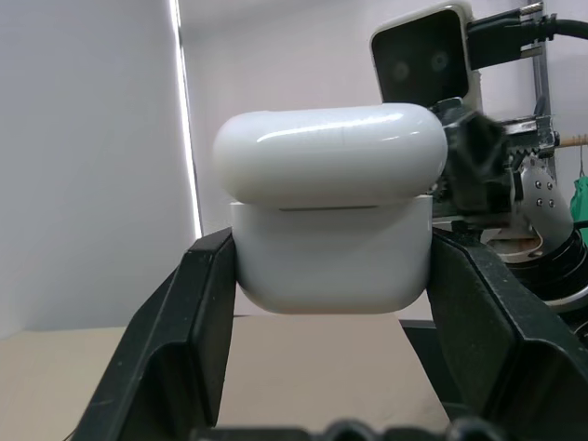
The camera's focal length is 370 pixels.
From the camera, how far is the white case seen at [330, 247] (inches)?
about 3.4 inches
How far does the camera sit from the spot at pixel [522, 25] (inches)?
about 6.0 inches
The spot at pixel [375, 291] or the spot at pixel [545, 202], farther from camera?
the spot at pixel [545, 202]
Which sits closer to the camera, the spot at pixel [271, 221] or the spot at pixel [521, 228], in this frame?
the spot at pixel [271, 221]
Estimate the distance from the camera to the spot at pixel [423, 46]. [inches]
about 6.7 inches
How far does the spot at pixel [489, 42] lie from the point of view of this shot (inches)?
about 6.3 inches
